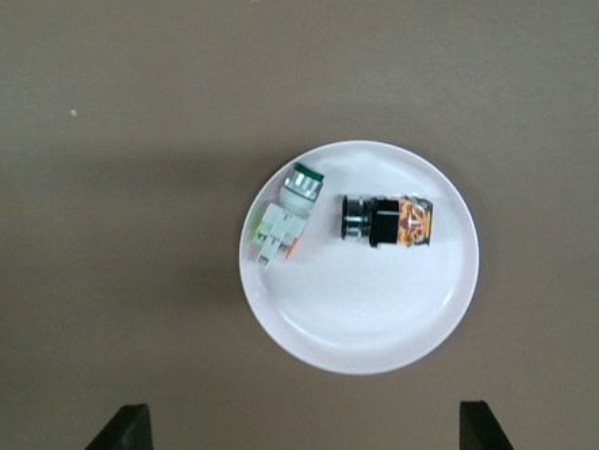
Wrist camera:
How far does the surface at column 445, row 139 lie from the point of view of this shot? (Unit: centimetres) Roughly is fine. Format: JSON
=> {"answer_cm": 39}
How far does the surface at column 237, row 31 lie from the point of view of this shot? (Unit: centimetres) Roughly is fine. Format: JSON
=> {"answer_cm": 40}
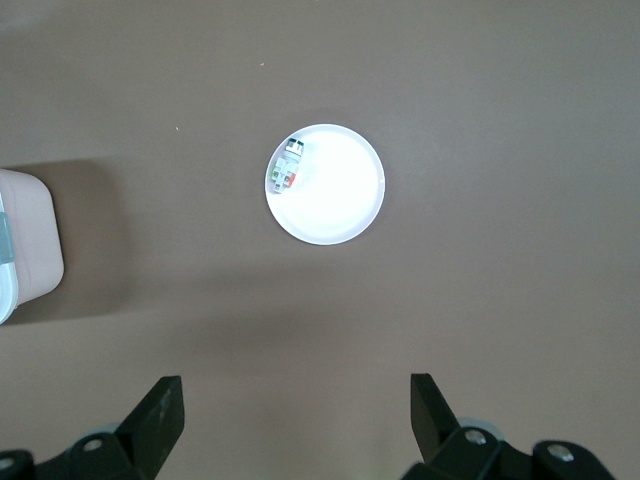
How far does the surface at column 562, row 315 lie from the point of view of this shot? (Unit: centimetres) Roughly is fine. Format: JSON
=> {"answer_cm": 62}
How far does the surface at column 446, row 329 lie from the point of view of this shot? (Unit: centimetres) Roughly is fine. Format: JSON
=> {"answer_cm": 63}
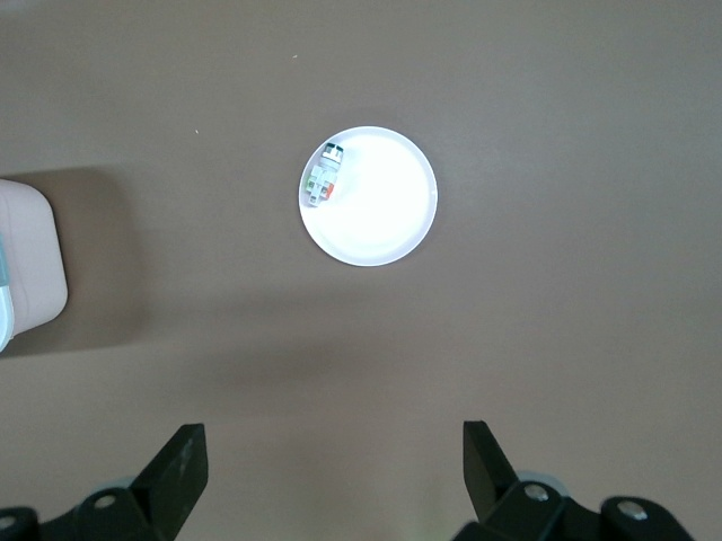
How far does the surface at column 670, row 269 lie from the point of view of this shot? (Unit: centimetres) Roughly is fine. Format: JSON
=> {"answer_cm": 60}
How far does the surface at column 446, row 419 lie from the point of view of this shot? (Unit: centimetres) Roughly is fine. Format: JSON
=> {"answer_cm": 63}
